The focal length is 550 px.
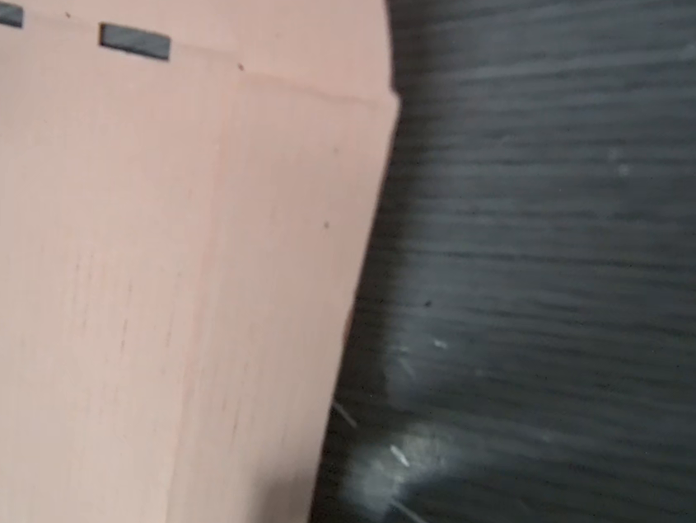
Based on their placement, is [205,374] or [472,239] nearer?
[472,239]

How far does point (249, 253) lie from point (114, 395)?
0.155 feet

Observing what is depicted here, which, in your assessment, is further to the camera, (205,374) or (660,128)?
(205,374)

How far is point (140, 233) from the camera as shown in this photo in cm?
10.7

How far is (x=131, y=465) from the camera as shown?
0.391ft

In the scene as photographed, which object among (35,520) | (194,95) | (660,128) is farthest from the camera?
(35,520)

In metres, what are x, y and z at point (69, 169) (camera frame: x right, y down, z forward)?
(-0.060, -0.018, 0.113)

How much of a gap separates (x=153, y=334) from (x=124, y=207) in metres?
0.025

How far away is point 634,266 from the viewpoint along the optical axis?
8.0cm

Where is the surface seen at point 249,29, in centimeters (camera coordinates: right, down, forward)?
(-1.7, -3.6, 9.0)

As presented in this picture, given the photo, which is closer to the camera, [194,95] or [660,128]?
[660,128]

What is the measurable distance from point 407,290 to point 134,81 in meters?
0.063

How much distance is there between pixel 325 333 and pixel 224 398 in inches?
1.03

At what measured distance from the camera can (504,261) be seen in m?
0.087

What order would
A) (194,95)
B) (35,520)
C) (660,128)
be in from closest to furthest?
1. (660,128)
2. (194,95)
3. (35,520)

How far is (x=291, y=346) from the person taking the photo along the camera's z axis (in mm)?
101

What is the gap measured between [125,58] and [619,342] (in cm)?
9.5

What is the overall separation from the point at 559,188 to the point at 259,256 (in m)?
0.050

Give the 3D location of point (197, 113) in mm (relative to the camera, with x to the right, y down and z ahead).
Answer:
(-28, -25, 97)

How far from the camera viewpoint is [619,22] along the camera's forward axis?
0.250 ft

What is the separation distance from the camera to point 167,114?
10.0 centimetres

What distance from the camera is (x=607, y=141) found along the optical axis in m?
0.079

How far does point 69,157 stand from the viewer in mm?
112
